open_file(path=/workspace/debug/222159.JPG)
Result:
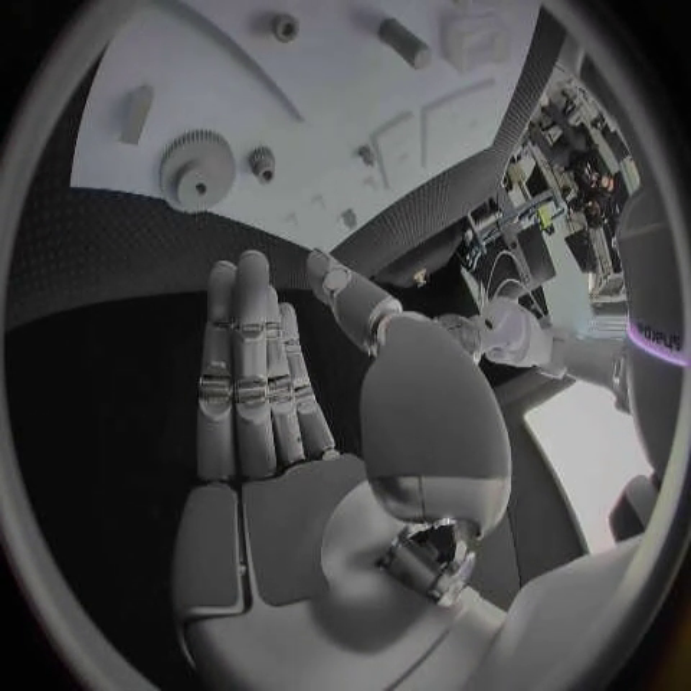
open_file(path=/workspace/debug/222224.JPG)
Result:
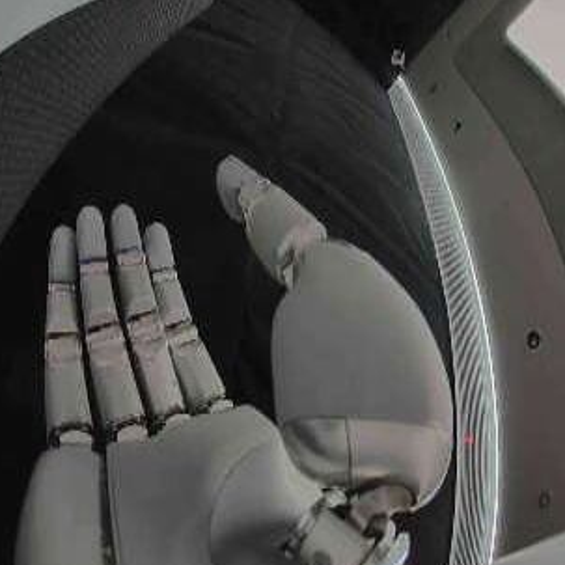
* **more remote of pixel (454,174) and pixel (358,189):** pixel (454,174)
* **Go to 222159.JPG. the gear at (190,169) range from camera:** 0.09 metres
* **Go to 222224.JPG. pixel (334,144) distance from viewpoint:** 1.23 metres
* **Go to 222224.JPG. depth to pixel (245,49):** 1.13 metres
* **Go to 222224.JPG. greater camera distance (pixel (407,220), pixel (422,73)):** pixel (422,73)
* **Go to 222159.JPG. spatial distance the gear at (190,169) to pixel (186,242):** 0.10 metres
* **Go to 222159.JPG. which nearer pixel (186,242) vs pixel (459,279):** pixel (186,242)
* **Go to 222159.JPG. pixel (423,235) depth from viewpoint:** 0.57 metres
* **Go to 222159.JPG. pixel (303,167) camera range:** 0.16 metres
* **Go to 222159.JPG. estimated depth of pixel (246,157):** 0.12 metres
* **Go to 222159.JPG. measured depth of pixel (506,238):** 0.84 metres
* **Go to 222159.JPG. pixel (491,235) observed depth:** 0.95 metres
